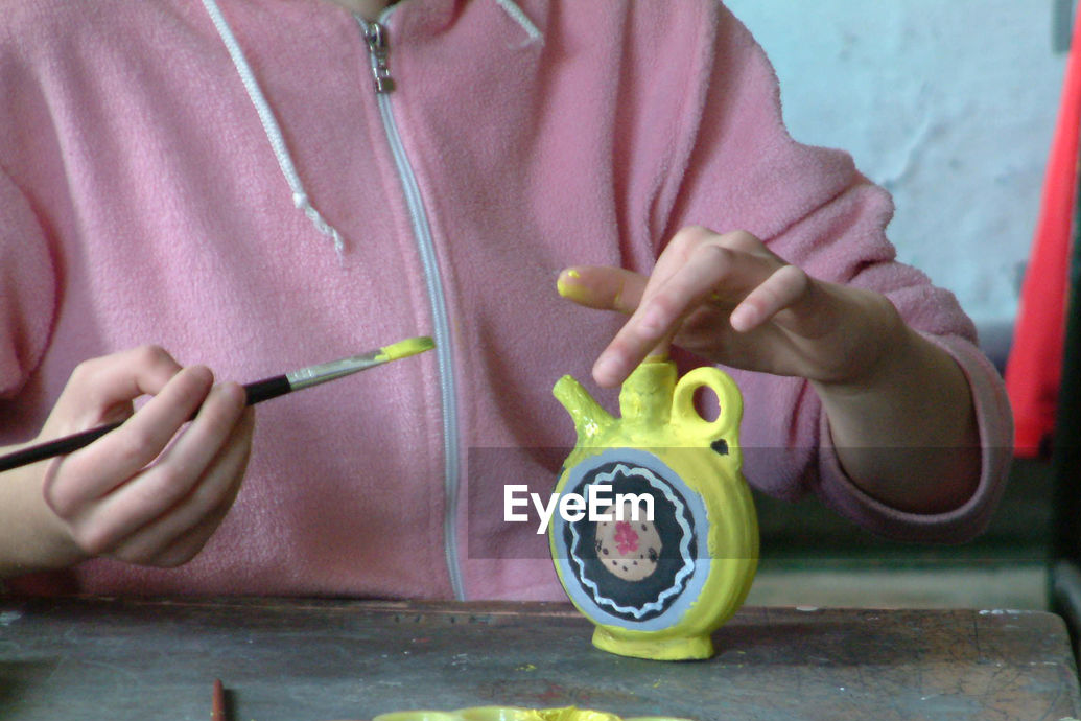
Question: Given 2.8ft, is the jacket zipper nearer the camera than that?
Answer: No

Question: Given 1ft, is the yellow painted jug seen at (x=655, y=513) nearer the camera than that?
Answer: No

Question: Given 3ft, is point (x=405, y=52) nearer the camera than that?
Answer: No

Question: Given 10ft, is point (x=692, y=209) nearer the camera than that?
Answer: Yes

Question: Given 8ft, is point (x=584, y=163) nearer the camera than that?
Answer: Yes

Question: Given 9ft, is point (x=108, y=328) nearer the camera than that?
Answer: Yes

